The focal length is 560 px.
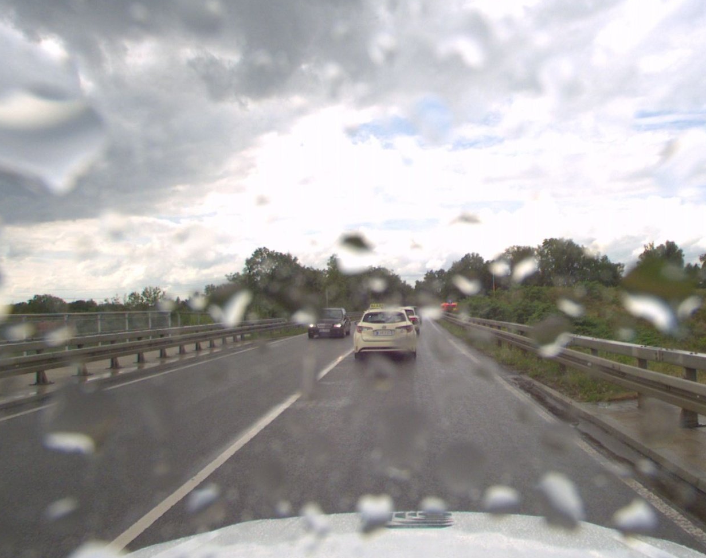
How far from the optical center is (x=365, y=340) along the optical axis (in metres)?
14.8

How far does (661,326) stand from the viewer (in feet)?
217

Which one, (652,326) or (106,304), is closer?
(652,326)

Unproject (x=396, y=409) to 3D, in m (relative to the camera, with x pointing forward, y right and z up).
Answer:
(8.19, 0.69, -1.92)

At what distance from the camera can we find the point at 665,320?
70.0 meters

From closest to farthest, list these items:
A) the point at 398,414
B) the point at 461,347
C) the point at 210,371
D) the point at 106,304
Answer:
the point at 398,414 < the point at 210,371 < the point at 461,347 < the point at 106,304

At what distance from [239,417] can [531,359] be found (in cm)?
825

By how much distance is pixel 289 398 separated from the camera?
913 centimetres

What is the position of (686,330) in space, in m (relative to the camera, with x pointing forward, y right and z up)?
(70.29, 44.61, -6.78)

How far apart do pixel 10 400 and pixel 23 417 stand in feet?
4.13

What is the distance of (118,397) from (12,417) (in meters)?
1.87

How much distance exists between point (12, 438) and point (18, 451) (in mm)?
899

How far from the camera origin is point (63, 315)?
17301 millimetres

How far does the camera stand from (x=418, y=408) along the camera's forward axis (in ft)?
27.0

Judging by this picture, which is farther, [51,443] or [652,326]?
[652,326]

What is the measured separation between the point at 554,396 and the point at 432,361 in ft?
21.4

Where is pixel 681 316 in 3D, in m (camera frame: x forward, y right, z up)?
(74.46, 46.48, -5.28)

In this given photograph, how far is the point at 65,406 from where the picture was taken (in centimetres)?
912

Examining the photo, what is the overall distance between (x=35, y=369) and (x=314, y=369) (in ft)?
19.0

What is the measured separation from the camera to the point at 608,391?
844 centimetres

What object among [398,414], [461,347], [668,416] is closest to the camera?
[668,416]

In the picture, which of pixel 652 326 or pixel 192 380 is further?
pixel 652 326

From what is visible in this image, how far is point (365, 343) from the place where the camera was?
1480 cm
